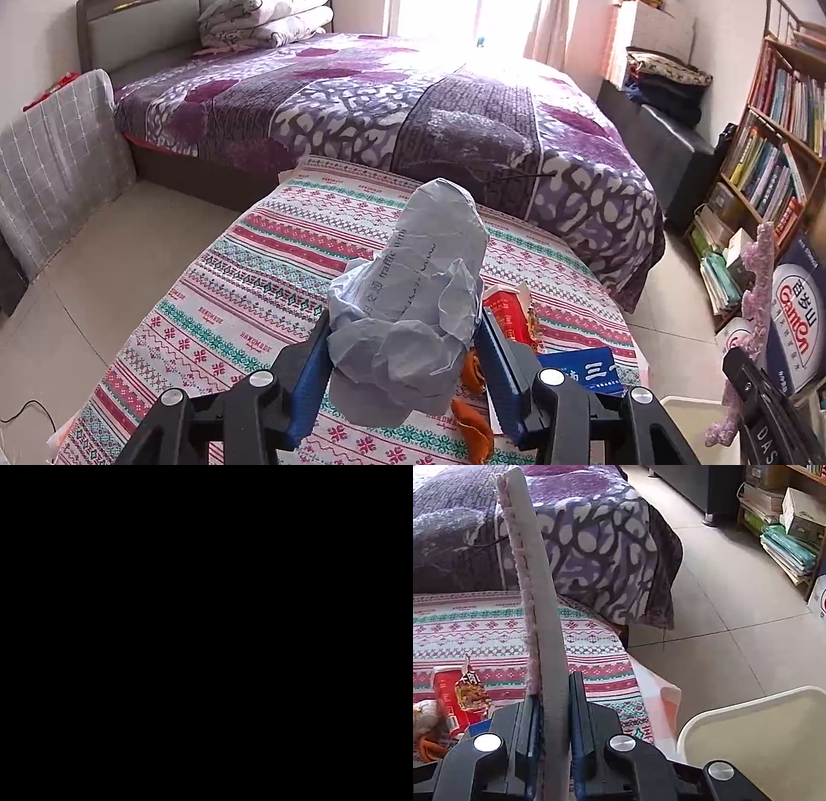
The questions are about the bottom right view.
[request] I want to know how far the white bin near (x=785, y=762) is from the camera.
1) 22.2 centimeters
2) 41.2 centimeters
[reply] 2
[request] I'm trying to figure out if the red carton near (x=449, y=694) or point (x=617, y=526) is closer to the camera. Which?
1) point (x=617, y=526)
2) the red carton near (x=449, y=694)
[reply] 2
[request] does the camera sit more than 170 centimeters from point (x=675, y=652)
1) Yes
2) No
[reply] 2
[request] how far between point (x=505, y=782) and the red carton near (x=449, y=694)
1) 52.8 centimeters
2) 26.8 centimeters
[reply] 2
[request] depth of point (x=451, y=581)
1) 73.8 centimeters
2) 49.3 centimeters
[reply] 2
